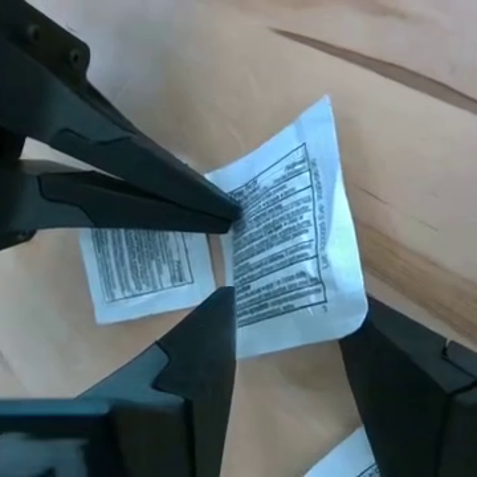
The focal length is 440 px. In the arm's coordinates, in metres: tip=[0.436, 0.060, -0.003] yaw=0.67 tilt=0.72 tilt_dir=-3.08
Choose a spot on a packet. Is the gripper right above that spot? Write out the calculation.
Packet: at (280, 245)
Spot straight below the gripper: (299, 311)
Error right in the image ≈ -0.007 m
Error up in the image ≈ 0.017 m
Image right, in the arm's axes = (cos(yaw), sin(yaw)) = (cos(0.67), sin(0.67)) = (0.784, 0.621)
Image up, in the arm's axes = (-sin(yaw), cos(yaw)) = (-0.621, 0.784)
Move = error right × image right + error up × image up = -0.007 × (0.784, 0.621) + 0.017 × (-0.621, 0.784) = (-0.016, 0.009) m
New position = tip + move = (0.436, 0.060) + (-0.016, 0.009) = (0.420, 0.069) m
Distance to move = √((-0.016)² + 0.009²) = 0.018 m
Lined up (within 0.02 m)? 0.018 < 0.02, so yes
